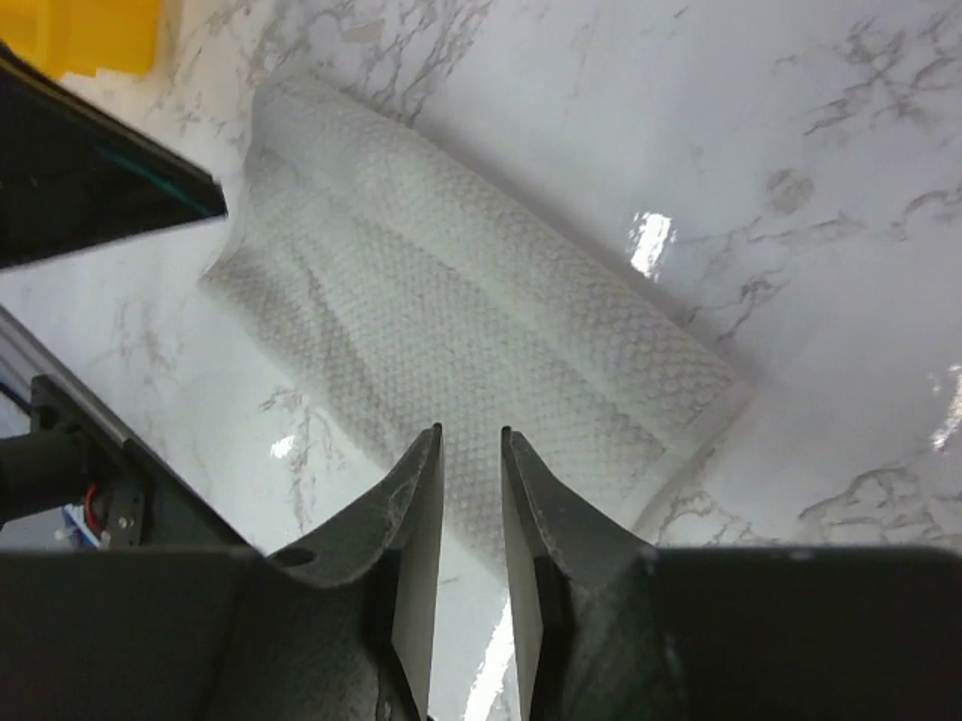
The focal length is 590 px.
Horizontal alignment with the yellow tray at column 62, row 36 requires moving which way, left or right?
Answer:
left
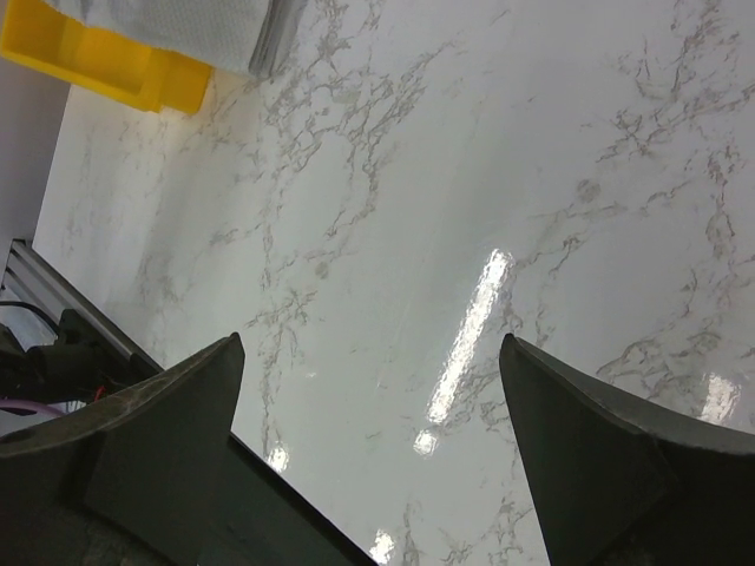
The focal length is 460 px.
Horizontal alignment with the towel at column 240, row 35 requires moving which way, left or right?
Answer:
left
